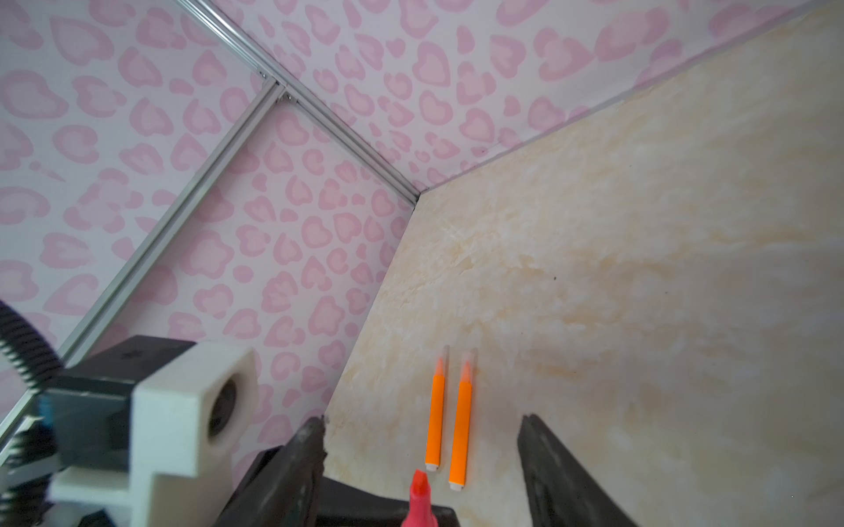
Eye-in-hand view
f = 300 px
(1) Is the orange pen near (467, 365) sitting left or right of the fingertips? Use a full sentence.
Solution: With the gripper as reference, the orange pen near (467, 365) sits to the right.
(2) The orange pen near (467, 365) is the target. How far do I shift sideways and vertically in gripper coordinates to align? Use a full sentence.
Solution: The alignment correction needed for the orange pen near (467, 365) in the end effector's frame is 0.062 metres right and 0.180 metres down.
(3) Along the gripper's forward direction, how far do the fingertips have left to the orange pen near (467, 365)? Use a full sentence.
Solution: Projected onto the approach axis, the distance from the fingertips to the orange pen near (467, 365) comes to 0.211 metres.
